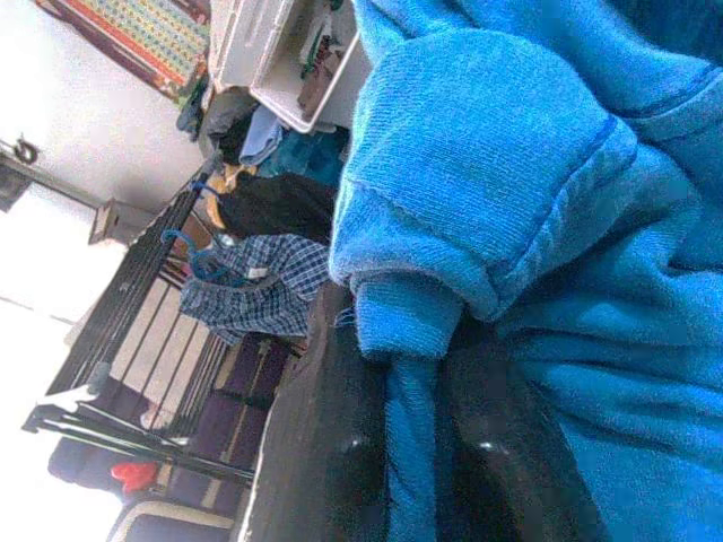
**Question:** Estimate depth: point <555, 211>. Answer in centimeters. Just the number.
**Answer:** 6.6

**Question:** How far is point <602, 333> from where the picture was taken? Answer in centimeters. Just the number.
**Answer:** 8.5

**Question:** Report the point-to-point distance between point <503, 282> and point <602, 333>. Answer in centimeters. Just the number.
**Answer:** 3.3

**Question:** Which one is farther, camera-wise: point <503, 282> or point <125, 436>?
**Answer:** point <125, 436>

**Question:** Tell me how far into the scene point <583, 25> sits, measured from the camera. Answer in centimeters. Just the number.
**Answer:** 7.3

**Question:** How far from point <583, 25> is point <684, 395>? Answer in centimeters. Just the number.
**Answer:** 6.7

